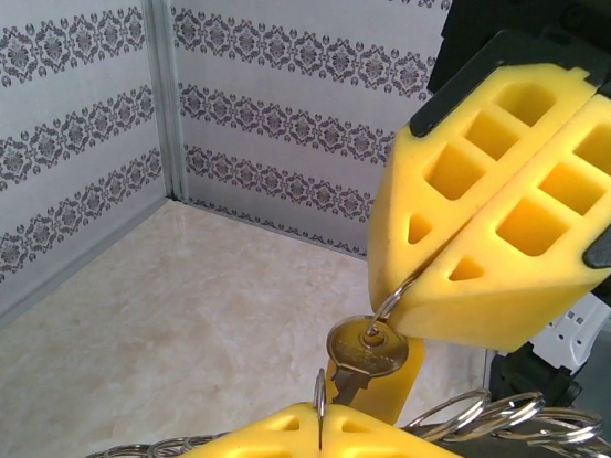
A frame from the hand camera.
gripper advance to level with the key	23 mm
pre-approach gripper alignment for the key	right 11 mm; up 1 mm
